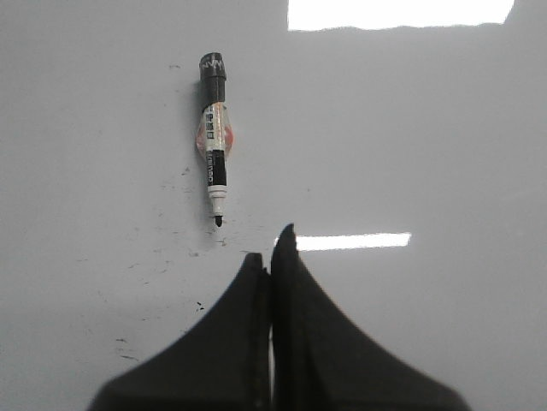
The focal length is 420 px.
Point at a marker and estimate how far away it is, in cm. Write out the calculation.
Location: (214, 142)
Edges: (214, 52), (214, 217)
Size in pixels = 217 - 52 = 165 px
Physical size ≈ 13.1 cm
Distance = focal length × physical size / size in pixels = 420 × 13.1 / 165 = 33.3 cm
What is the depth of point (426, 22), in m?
0.38
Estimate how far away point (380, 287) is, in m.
0.33
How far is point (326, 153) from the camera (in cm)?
35.4
